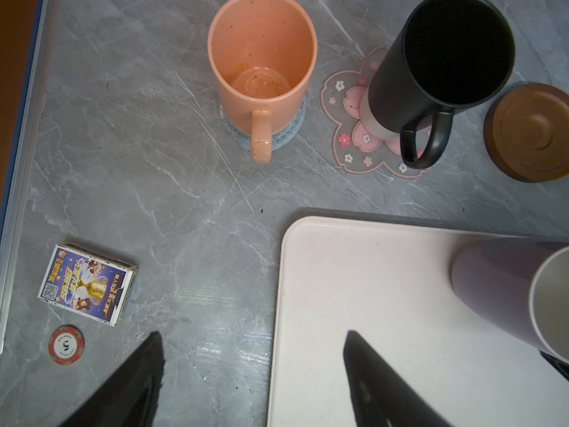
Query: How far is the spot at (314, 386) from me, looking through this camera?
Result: 27.5 cm
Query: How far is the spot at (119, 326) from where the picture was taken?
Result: 25.4 cm
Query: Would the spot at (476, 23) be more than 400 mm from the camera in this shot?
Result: no
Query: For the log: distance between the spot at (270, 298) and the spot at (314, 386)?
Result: 10.1 cm
